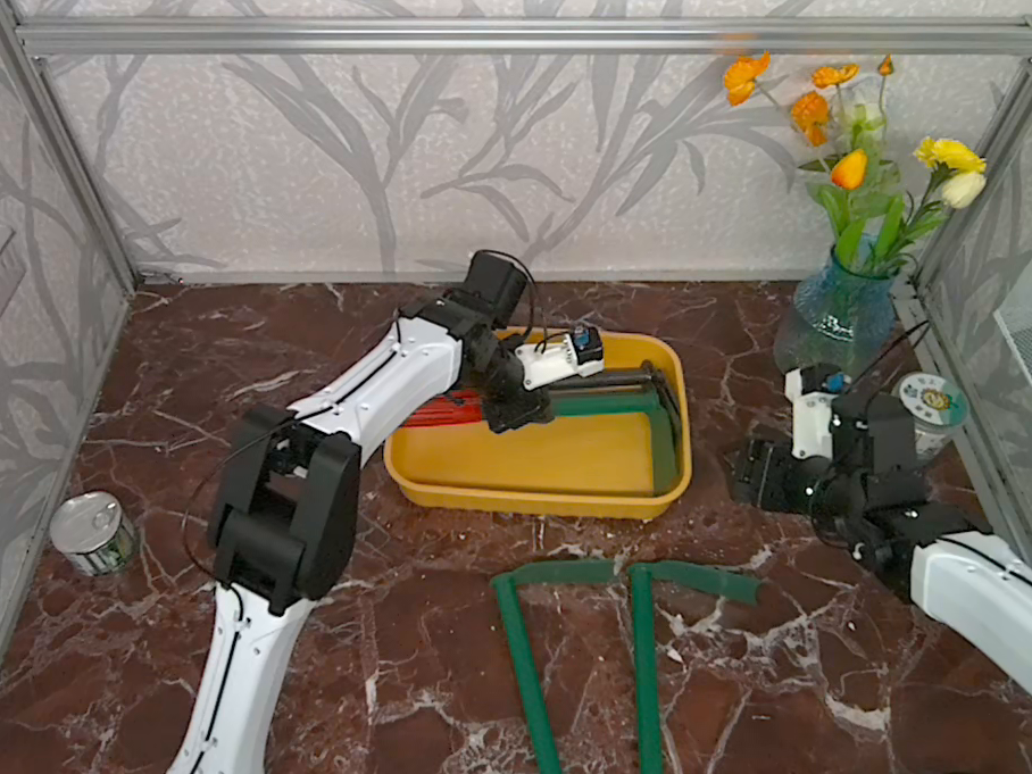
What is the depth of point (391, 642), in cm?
89.5
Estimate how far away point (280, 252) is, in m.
1.25
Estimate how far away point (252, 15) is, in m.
0.96
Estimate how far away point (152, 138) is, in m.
1.09
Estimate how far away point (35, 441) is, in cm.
104.0
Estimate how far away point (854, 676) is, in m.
0.87
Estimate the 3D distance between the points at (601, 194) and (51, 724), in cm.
90.5
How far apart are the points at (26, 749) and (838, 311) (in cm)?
101.2
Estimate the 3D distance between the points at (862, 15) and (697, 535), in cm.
63.5
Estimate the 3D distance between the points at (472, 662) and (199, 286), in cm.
69.2
